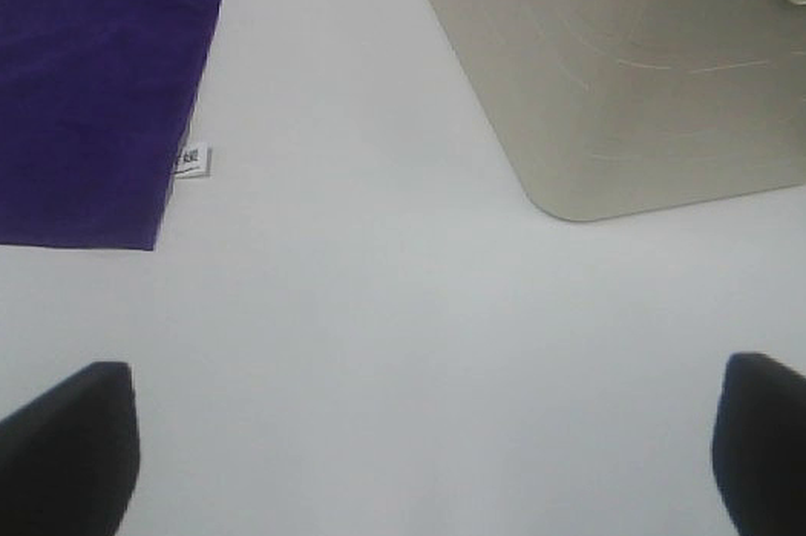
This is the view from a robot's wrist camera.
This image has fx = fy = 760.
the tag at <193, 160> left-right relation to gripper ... left
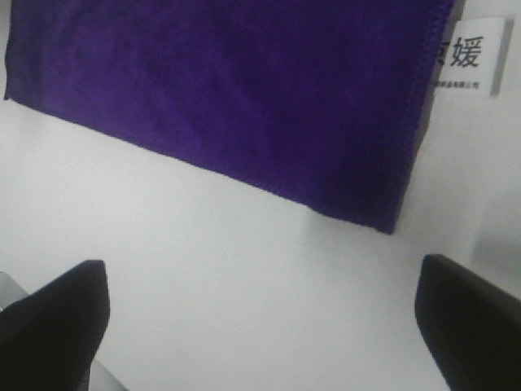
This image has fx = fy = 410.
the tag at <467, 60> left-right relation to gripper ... right
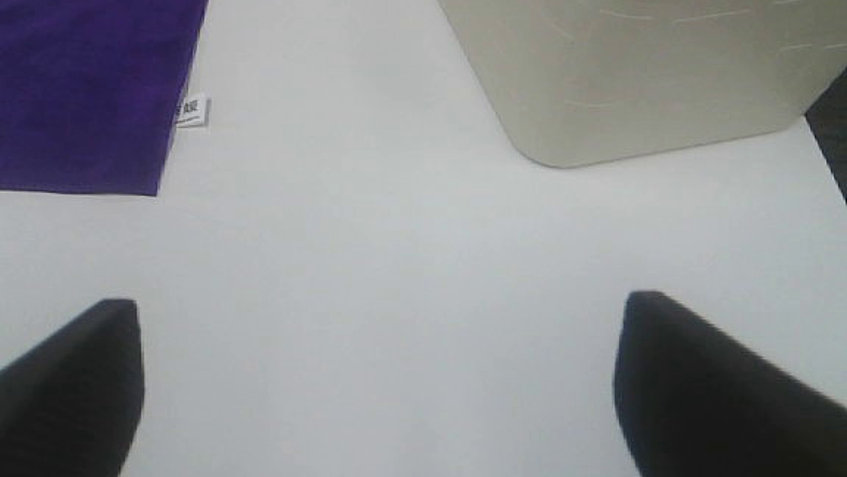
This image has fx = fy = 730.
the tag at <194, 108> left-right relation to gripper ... left
